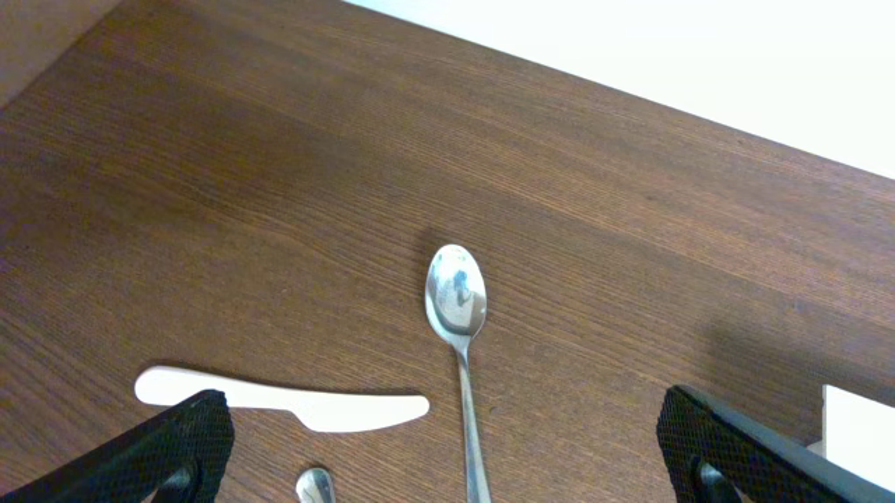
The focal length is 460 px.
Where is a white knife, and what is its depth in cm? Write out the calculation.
Location: (333, 412)
Opposite edges: (134, 386), (415, 419)
Span in the image = √((415 − 134)² + (419 − 386)²) = 283 px
Physical span ≈ 17.3 cm
Distance from the camera = focal length × physical span / span in the image = 460 × 17.3 / 283 = 28.1 cm
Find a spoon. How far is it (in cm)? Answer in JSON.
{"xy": [455, 284], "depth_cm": 29.6}
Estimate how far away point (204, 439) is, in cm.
8.6
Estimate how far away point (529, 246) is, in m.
0.335
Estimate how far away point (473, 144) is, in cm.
37.4
